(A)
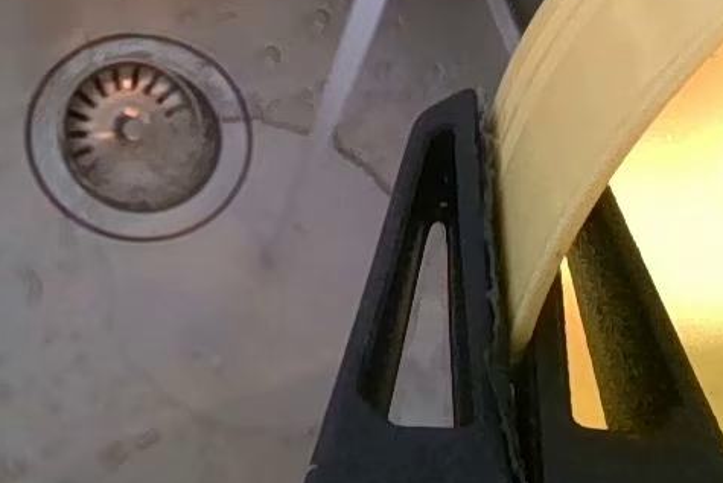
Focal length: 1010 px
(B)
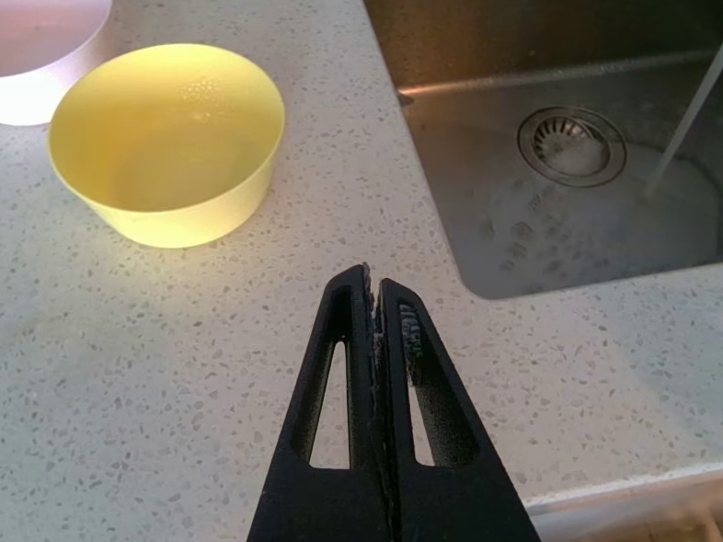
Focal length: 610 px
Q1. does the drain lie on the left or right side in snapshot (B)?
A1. right

